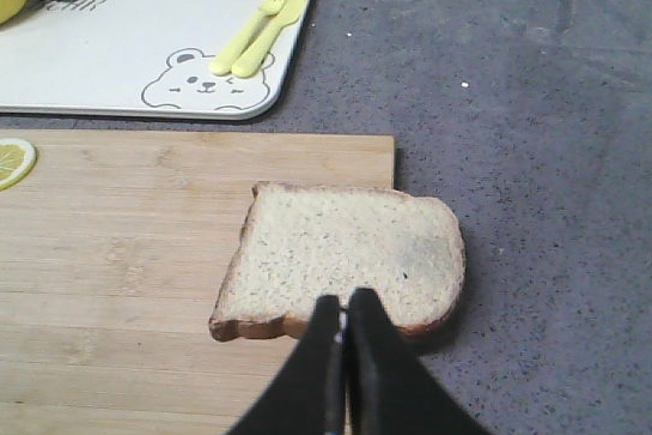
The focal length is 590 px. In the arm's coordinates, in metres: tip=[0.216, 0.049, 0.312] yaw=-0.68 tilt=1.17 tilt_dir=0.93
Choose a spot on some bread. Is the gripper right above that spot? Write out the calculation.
Bread: pixel (312, 242)
Where the gripper would land: below the image
Error right in the image ≈ -0.038 m
Error up in the image ≈ 0.169 m
Image right, in the arm's axes = (cos(yaw), sin(yaw)) = (cos(-0.68), sin(-0.68)) = (0.778, -0.629)
Image up, in the arm's axes = (-sin(yaw), cos(yaw)) = (0.629, 0.778)
Move = error right × image right + error up × image up = -0.038 × (0.778, -0.629) + 0.169 × (0.629, 0.778) = (0.077, 0.155) m
Target = tip + move = (0.216, 0.049) + (0.077, 0.155) = (0.293, 0.204) m
Distance to move = √(0.077² + 0.155²) = 0.173 m
Lined up (within 0.02 m)? 0.173 ≥ 0.02, so no
